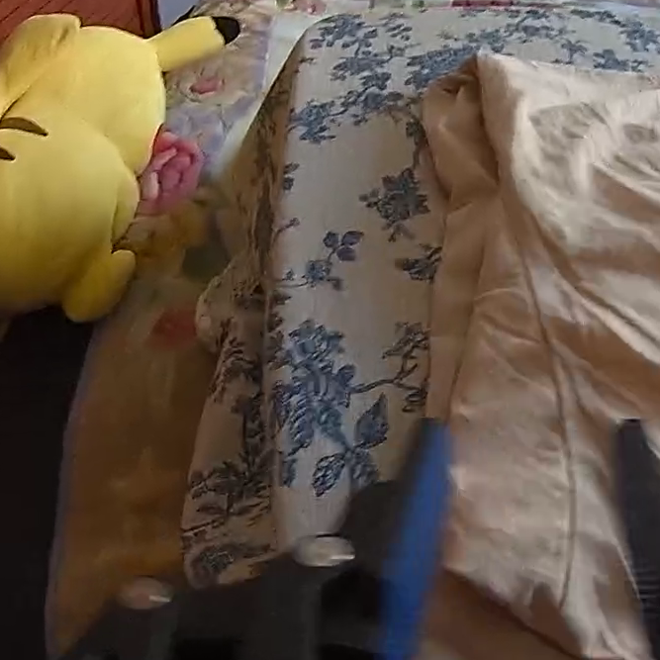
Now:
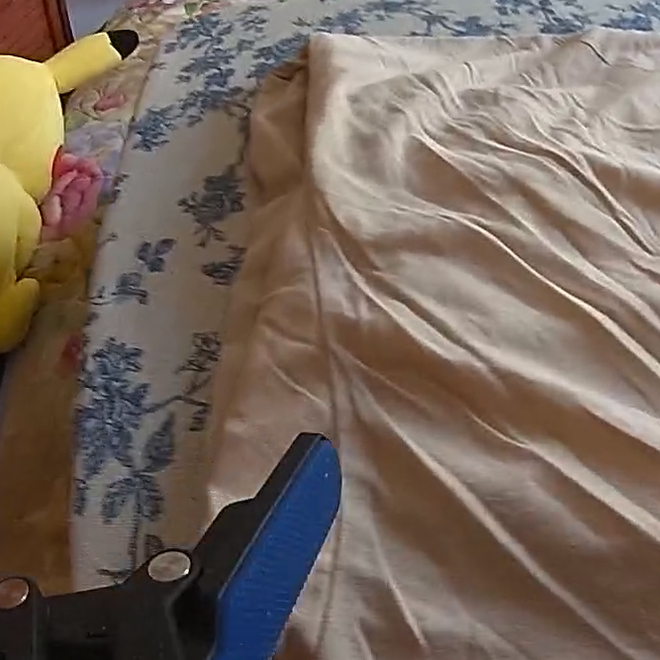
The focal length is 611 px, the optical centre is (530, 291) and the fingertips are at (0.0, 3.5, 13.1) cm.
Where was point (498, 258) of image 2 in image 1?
out of view
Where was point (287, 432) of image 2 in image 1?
[518, 417]
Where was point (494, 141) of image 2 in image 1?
out of view
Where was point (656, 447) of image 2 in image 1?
out of view
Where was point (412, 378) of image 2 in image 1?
[624, 377]
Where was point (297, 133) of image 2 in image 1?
[479, 146]
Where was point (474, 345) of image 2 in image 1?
out of view
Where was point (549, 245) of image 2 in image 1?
out of view
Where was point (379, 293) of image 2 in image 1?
[589, 301]
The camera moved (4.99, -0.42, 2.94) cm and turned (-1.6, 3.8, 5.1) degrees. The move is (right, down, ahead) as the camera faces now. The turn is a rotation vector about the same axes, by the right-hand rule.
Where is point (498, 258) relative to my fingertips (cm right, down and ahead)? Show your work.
In image 1: out of view, so can't triangulate
Depth by eye ≈ 19.1 cm
Right of the camera = (x − centre x) × depth / focal length = (498 − 530) × 19.1 / 611 = -1.0 cm
Down from the camera = (y − centre y) × depth / focal length = (258 − 291) × 19.1 / 611 = -1.0 cm
From the fingertips = (right, down, depth) − fingertips = (-1.0, -1.0, 19.1) − (0.0, 3.5, 13.1) = (-1.0, -4.5, 6.0) cm
Between the fingers? no
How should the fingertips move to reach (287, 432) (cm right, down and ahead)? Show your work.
In image 1: (518, 417)
Lens distortion: too large to triangulate
Depth by eye ≈ 14.4 cm
Right of the camera ≈ -6.2 cm
Down from the camera ≈ 3.6 cm
From the fingertips = (right, down, depth) − fingertips = (-6.2, 3.6, 14.4) − (0.0, 3.5, 13.1) = (-6.2, 0.1, 1.3) cm
Between the fingers? no
